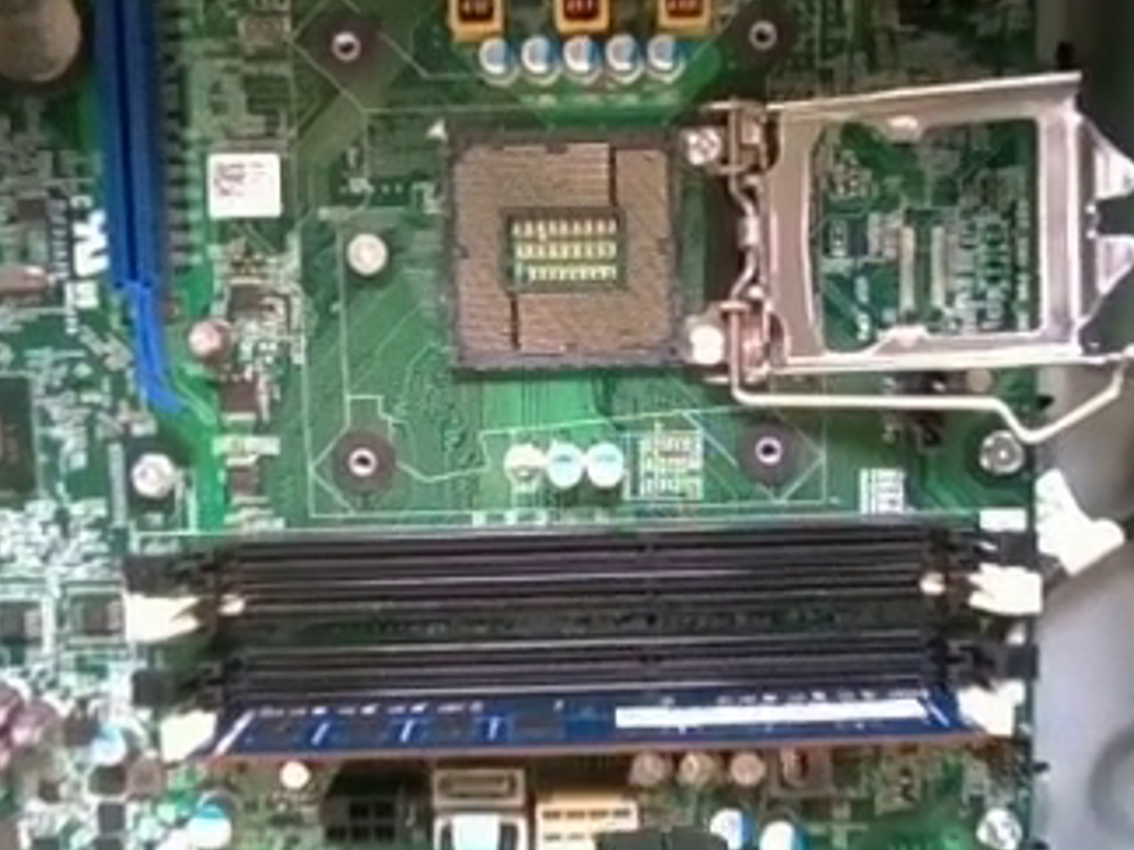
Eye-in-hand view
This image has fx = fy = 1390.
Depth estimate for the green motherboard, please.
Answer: Close to 10.1 inches.
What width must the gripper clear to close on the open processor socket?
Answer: It's about 1.6 inches across.
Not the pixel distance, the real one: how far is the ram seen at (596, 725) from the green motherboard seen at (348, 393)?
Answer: Close to 3.0 inches.
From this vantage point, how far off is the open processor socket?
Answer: 9.9 inches from the camera.
